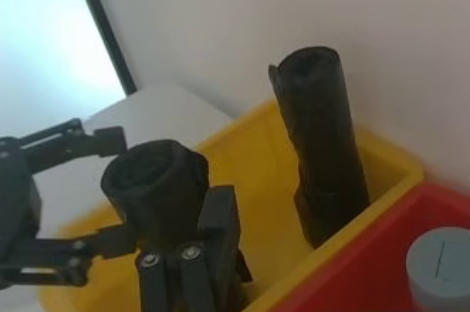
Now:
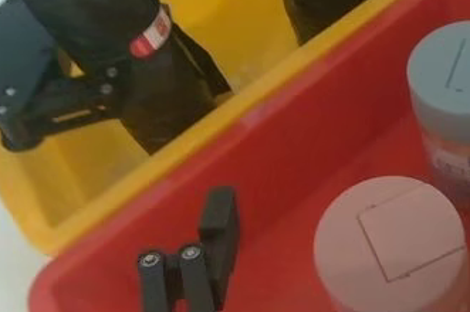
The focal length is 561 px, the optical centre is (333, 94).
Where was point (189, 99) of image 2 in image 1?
[230, 287]
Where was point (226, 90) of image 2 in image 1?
[249, 279]
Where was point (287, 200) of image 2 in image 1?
out of view
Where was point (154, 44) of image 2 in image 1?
hidden
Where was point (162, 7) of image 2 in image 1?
hidden
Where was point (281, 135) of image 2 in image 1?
out of view
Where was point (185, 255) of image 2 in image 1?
on the gripper
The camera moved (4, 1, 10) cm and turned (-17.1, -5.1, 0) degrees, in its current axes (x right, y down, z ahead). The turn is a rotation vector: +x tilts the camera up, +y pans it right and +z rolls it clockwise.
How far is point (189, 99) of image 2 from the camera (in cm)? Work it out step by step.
Match in image 1: (230, 287)
Lens distortion: small
Corrected for the turn = (230, 287) rotated by (17.1, 5.1, 0) degrees = (285, 111)
Shift in x = 285 - 189 = 96 px
Pixels from centre = 285 - 333 = -48 px
Depth = (focal length * move right - pixels from centre * move ahead) / shift = (561 * 4 - (-48) * 10) / 96 = (2244 - (-480)) / 96 = 2724 / 96 = 28.4 cm
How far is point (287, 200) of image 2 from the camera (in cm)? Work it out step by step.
Match in image 1: out of view, so can't triangulate
Depth: about 28.1 cm
